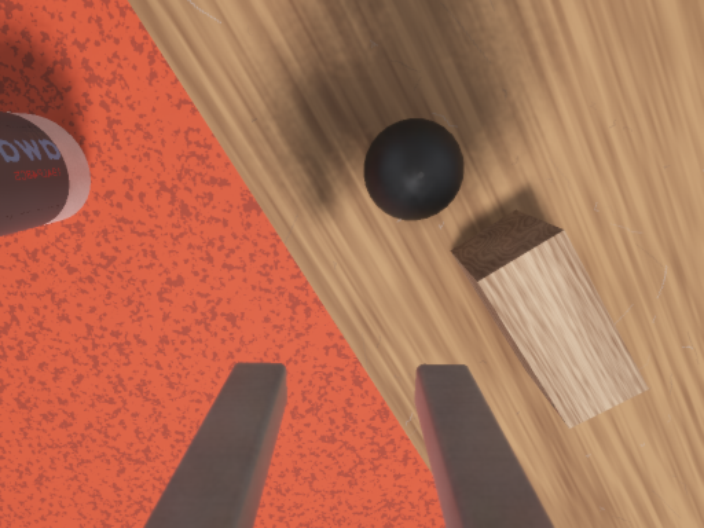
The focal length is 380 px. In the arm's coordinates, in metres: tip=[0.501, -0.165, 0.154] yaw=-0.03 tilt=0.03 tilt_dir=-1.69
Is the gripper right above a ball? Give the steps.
Ball: at (413, 169)
Spot straight below the gripper: (352, 262)
Offset right in the image ≈ 0.022 m
Offset up in the image ≈ 0.051 m
Image right, in the arm's axes = (cos(yaw), sin(yaw)) = (cos(-0.03), sin(-0.03)) = (1.000, -0.030)
Image up, in the arm's axes = (-sin(yaw), cos(yaw)) = (0.030, 1.000)
Move = offset right * image right + offset up * image up = 0.022 * (1.000, -0.030) + 0.051 * (0.030, 1.000) = (0.024, 0.050) m
Target = tip + move = (0.501, -0.165) + (0.024, 0.050) = (0.525, -0.115) m
Distance to move = sqrt(0.024^2 + 0.050^2) = 0.055 m
Lined up (within 0.02 m)? 0.055 >= 0.02, so no
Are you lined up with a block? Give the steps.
Block: at (550, 315)
Spot straight below the gripper: (352, 262)
Offset right in the image ≈ 0.082 m
Offset up in the image ≈ -0.008 m
Image right, in the arm's axes = (cos(yaw), sin(yaw)) = (cos(-0.03), sin(-0.03)) = (1.000, -0.030)
Image up, in the arm's axes = (-sin(yaw), cos(yaw)) = (0.030, 1.000)
Move = offset right * image right + offset up * image up = 0.082 * (1.000, -0.030) + (-0.008) * (0.030, 1.000) = (0.082, -0.010) m
Target = tip + move = (0.501, -0.165) + (0.082, -0.010) = (0.583, -0.175) m
Distance to move = sqrt(0.082^2 + (-0.010)^2) = 0.083 m
Lined up (within 0.02 m)? 0.083 >= 0.02, so no
